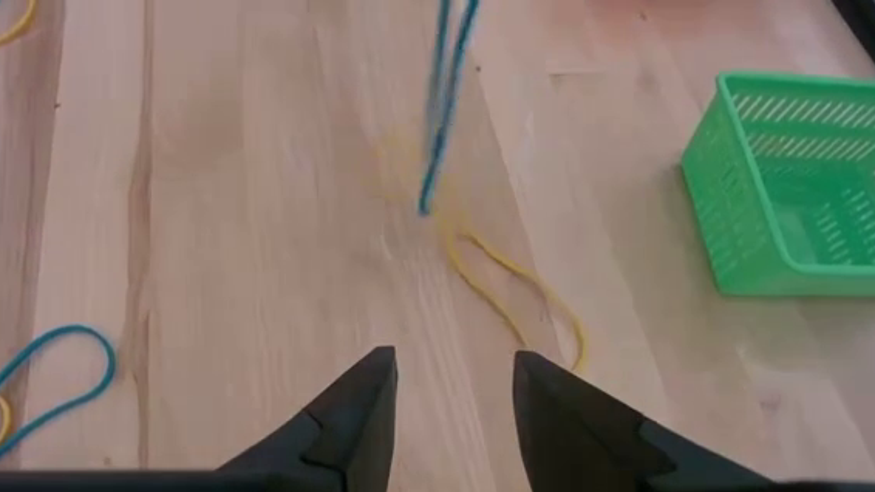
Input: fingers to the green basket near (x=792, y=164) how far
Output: 31 cm
